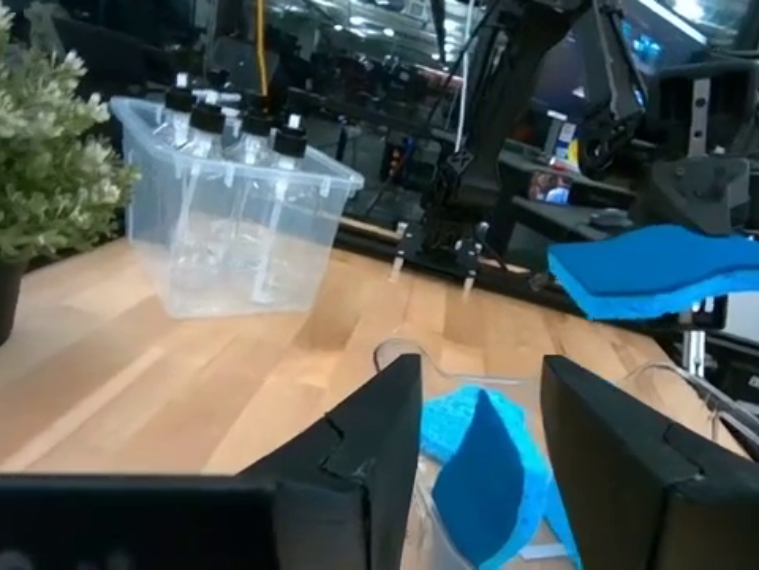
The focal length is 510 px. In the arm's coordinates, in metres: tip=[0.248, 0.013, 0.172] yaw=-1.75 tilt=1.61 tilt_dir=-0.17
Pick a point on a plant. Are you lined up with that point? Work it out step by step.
Plant: pixel (26, 182)
Going straight down, the gripper lands: below the picture
Gap right in the picture ≈ -0.244 m
Gap up in the picture ≈ 0.200 m
Picture right, in the arm's axes = (cos(yaw), sin(yaw)) = (cos(-1.75), sin(-1.75)) = (-0.178, -0.984)
Picture up, in the arm's axes = (-sin(yaw), cos(yaw)) = (0.984, -0.178)
Move = gap right × picture right + gap up × picture up = -0.244 × (-0.178, -0.984) + 0.200 × (0.984, -0.178) = (0.240, 0.204) m
New position = tip + move = (0.248, 0.013) + (0.240, 0.204) = (0.488, 0.217) m
Distance to move = √(0.240² + 0.204²) = 0.315 m
Lined up (within 0.02 m)? 0.315 ≥ 0.02, so no
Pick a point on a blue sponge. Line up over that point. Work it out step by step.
Blue sponge: pixel (638, 276)
Going straight down, the gripper lands: below the picture
Gap right in the picture ≈ 0.090 m
Gap up in the picture ≈ 0.139 m
Picture right, in the arm's axes = (cos(yaw), sin(yaw)) = (cos(-1.75), sin(-1.75)) = (-0.178, -0.984)
Picture up, in the arm's axes = (-sin(yaw), cos(yaw)) = (0.984, -0.178)
Move = gap right × picture right + gap up × picture up = 0.090 × (-0.178, -0.984) + 0.139 × (0.984, -0.178) = (0.121, -0.113) m
New position = tip + move = (0.248, 0.013) + (0.121, -0.113) = (0.369, -0.100) m
Distance to move = √(0.121² + (-0.113)²) = 0.166 m
Lined up already (within 0.02 m)? 0.166 ≥ 0.02, so no
